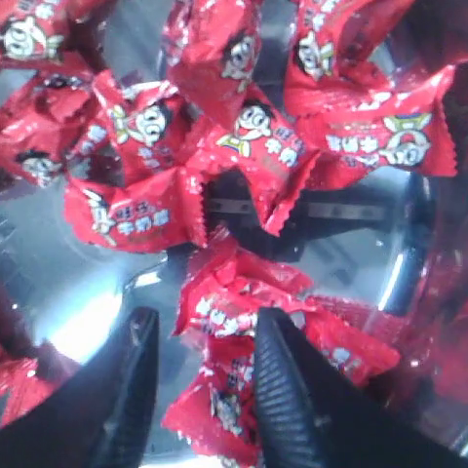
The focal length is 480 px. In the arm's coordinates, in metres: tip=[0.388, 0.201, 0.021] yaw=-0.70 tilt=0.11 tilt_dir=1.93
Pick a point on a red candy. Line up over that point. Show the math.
Red candy: at (211, 41)
Going straight down, the gripper lands at: (213, 314)
Offset right in the image ≈ -0.002 m
Offset up in the image ≈ 0.071 m
Image right, in the arm's axes = (cos(yaw), sin(yaw)) = (cos(-0.70), sin(-0.70)) = (0.765, -0.644)
Image up, in the arm's axes = (-sin(yaw), cos(yaw)) = (0.644, 0.765)
Move = offset right × image right + offset up × image up = -0.002 × (0.765, -0.644) + 0.071 × (0.644, 0.765) = (0.044, 0.056) m
Goal = tip + move = (0.388, 0.201) + (0.044, 0.056) = (0.432, 0.257) m
Distance to move = √(0.044² + 0.056²) = 0.071 m
Lined up before moving (within 0.02 m)? 0.071 ≥ 0.02, so no
